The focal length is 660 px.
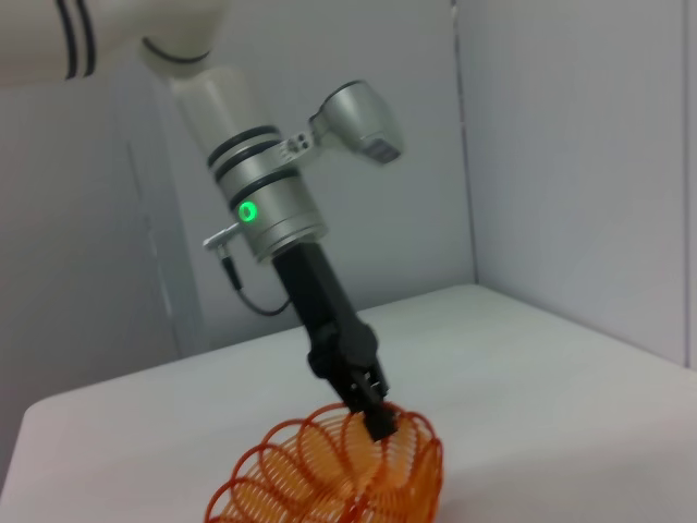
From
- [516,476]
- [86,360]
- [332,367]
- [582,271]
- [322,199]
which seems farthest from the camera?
[86,360]

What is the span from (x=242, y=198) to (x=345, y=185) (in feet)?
1.501

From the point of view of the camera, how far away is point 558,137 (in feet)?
2.312

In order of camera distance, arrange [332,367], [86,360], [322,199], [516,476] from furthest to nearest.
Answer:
1. [86,360]
2. [322,199]
3. [516,476]
4. [332,367]

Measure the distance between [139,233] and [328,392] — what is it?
2.064ft

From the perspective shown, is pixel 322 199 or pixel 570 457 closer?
pixel 570 457

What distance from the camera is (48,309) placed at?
1.135 meters

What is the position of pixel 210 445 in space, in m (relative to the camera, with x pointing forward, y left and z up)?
(0.595, 0.130, -0.163)

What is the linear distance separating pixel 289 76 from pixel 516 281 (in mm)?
386

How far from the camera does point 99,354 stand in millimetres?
1182

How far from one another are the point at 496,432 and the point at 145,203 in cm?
79.0

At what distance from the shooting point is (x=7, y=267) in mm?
1103

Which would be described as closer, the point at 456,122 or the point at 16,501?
the point at 16,501

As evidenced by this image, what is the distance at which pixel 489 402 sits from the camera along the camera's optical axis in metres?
0.592

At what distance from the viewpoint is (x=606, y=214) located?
661mm

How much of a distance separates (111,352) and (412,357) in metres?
0.690

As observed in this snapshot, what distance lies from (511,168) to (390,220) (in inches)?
6.97

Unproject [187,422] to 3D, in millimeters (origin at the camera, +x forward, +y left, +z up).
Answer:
(649, 164, -156)

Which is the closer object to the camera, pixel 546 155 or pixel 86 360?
pixel 546 155

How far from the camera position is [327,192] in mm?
859

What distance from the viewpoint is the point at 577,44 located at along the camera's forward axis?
0.644m

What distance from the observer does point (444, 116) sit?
88.3 cm

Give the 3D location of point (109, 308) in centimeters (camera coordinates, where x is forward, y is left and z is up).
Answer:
(116.7, 43.3, -8.0)
